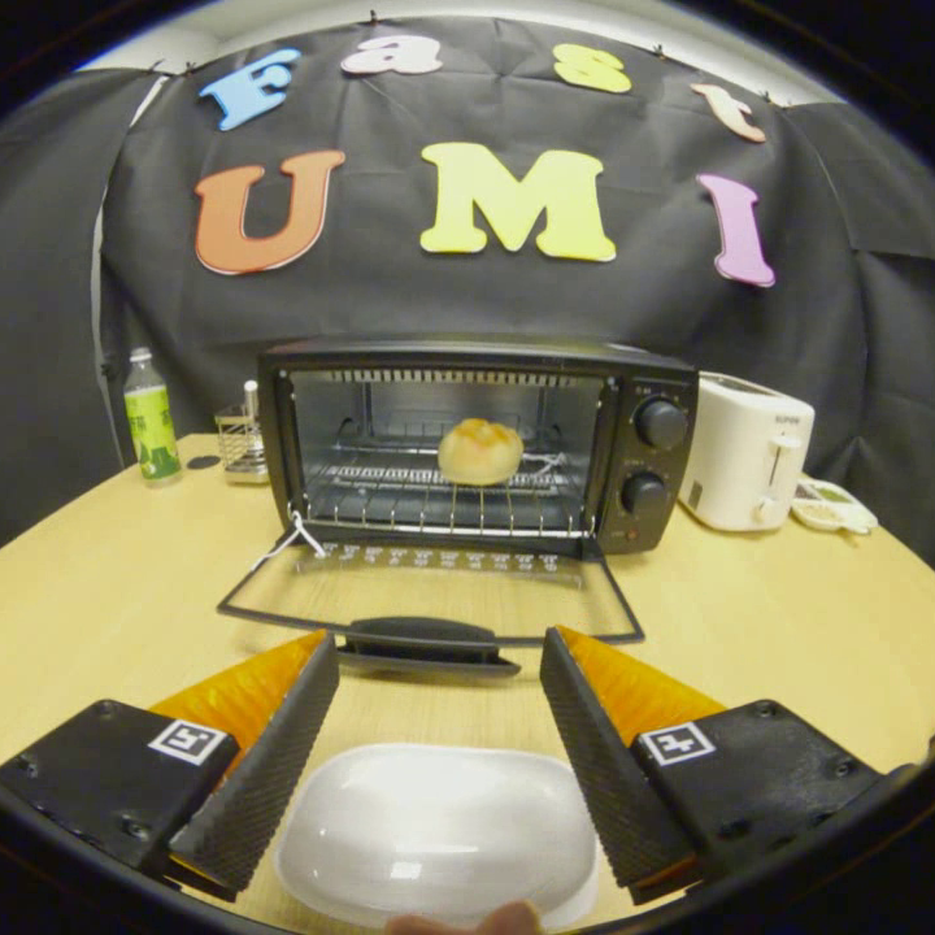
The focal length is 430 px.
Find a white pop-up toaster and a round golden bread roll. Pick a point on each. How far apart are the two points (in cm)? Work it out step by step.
White pop-up toaster: at (746, 449), depth ~ 33.9 cm
Round golden bread roll: at (481, 449), depth ~ 32.0 cm
Gap in the image plane ~ 26.9 cm
Depth gap = 33.9 - 32.0 = 1.9 cm
Distance = sqrt(gap in the image plane**2 + depth gap**2) = sqrt(26.9**2 + 1.9**2) = 27.0 cm
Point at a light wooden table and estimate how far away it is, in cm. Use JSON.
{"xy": [122, 610], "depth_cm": 27.0}
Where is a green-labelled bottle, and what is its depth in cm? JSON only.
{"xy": [149, 418], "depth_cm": 44.0}
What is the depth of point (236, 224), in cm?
57.9
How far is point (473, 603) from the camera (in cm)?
30.6
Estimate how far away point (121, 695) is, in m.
0.19
